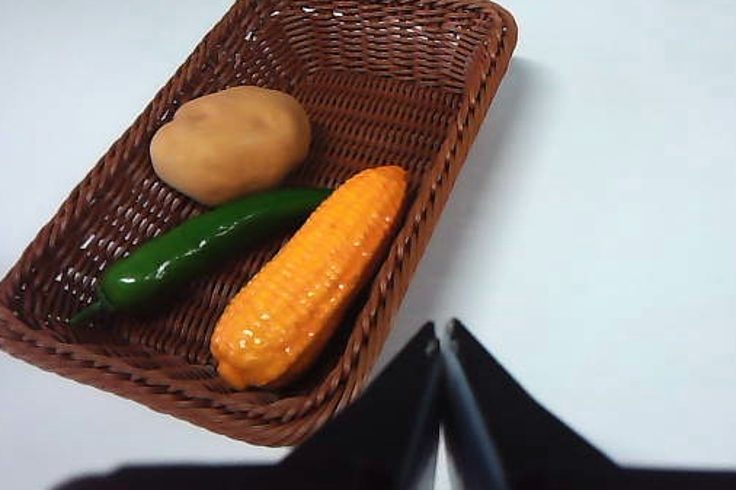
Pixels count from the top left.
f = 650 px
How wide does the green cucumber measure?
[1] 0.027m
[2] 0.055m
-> [1]
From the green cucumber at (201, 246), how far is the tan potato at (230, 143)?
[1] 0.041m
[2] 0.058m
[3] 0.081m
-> [2]
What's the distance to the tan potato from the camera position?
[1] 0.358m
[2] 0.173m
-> [1]
